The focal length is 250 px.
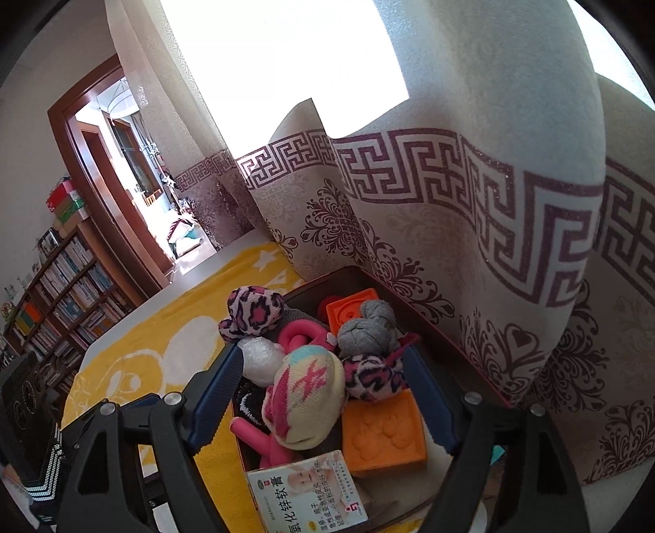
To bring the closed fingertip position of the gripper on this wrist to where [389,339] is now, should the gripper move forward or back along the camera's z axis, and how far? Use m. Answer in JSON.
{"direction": "forward", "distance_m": 0.044}

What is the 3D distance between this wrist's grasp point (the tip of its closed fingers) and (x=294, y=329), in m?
0.102

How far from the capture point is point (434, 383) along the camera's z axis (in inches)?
3.19

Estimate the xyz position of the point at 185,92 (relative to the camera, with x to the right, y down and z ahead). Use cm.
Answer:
(-28.7, -39.2, 35.5)

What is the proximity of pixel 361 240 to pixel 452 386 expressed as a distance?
29.0 centimetres

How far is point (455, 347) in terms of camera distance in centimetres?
16.0

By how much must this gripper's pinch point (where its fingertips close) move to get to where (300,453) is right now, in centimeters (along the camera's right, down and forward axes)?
(-1.7, 8.3, 1.4)

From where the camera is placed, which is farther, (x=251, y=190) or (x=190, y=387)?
(x=251, y=190)

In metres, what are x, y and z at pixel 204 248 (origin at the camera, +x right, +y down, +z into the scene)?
(-1.454, -0.385, 2.841)

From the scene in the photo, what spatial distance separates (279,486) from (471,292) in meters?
0.157

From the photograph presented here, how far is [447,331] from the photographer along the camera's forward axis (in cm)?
20.7

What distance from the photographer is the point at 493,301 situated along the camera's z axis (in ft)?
0.325

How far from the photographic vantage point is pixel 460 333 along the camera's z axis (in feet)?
0.578

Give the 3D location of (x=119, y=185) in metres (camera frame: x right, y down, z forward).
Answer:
(-2.181, -1.008, 1.895)

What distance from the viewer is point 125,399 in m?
0.319

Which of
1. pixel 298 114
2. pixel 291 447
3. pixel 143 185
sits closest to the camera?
pixel 291 447

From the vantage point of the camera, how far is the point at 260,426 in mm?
165

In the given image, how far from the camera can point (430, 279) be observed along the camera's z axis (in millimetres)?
185

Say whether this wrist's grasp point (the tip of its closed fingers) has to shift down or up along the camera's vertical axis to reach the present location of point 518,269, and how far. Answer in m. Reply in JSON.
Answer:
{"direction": "up", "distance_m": 0.040}

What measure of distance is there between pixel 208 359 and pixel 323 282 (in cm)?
21.2

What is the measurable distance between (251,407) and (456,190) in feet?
0.664

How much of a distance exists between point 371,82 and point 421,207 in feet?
0.280

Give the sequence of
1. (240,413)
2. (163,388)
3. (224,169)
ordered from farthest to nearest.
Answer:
(224,169) → (163,388) → (240,413)

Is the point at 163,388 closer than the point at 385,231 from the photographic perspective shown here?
No

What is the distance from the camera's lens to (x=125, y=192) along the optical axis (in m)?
2.006

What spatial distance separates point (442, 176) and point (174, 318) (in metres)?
0.538

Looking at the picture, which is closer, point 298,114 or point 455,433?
point 455,433
